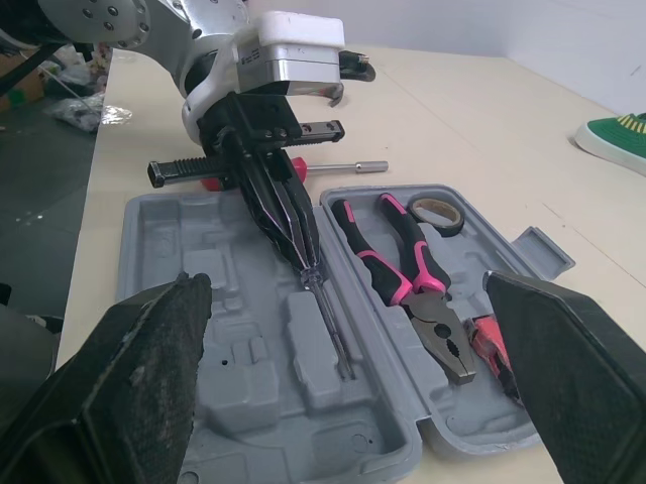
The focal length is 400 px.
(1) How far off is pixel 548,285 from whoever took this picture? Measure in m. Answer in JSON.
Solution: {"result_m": 0.080}
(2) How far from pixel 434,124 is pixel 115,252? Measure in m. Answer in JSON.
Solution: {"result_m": 0.396}
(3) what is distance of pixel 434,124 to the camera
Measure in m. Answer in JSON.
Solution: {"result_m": 0.491}
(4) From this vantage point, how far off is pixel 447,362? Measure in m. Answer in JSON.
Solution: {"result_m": 0.199}
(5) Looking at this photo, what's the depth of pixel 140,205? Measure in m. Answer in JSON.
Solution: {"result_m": 0.247}
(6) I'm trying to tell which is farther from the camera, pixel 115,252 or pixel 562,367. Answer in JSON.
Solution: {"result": "pixel 115,252"}
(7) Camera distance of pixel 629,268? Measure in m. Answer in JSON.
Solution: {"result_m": 0.315}
